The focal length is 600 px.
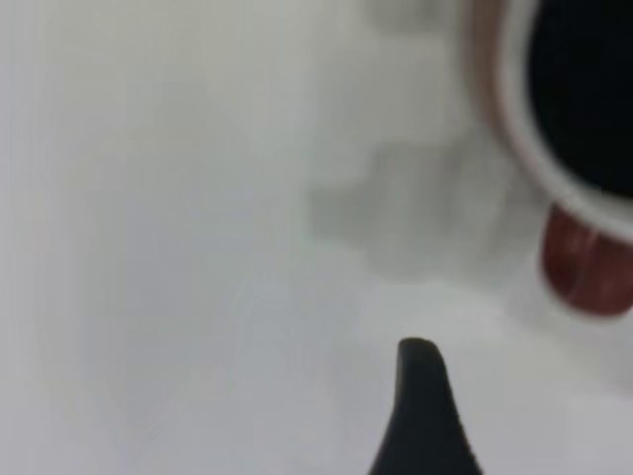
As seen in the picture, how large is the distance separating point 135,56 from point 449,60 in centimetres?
12.4

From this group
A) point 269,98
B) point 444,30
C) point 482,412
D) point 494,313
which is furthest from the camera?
point 482,412

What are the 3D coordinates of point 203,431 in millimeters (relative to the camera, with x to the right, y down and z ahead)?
(-64, 99, 323)

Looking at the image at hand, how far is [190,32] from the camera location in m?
0.24

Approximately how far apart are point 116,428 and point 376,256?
183 mm

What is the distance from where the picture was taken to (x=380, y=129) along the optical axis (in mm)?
236

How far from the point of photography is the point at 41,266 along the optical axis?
30.0 cm

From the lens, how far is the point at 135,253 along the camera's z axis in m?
0.29

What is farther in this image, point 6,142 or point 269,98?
point 6,142

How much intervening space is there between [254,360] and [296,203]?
0.09 m

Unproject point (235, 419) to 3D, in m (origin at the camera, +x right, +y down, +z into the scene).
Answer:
(-0.045, 0.090, 0.315)

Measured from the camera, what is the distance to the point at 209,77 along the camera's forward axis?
242 mm

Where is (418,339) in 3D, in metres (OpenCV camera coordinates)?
(0.043, 0.043, 0.273)

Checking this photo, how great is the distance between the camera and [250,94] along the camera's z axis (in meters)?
0.24

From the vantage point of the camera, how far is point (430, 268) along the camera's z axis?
257 millimetres

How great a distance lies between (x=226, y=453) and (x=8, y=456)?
141 millimetres

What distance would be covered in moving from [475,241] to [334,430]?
0.12 metres

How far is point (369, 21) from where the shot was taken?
0.724 ft

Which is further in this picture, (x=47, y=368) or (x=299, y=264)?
(x=47, y=368)

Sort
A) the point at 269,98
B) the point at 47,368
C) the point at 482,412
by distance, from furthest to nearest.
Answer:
the point at 47,368, the point at 482,412, the point at 269,98

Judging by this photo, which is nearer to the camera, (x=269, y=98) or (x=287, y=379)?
(x=269, y=98)

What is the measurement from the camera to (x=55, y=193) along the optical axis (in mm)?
281
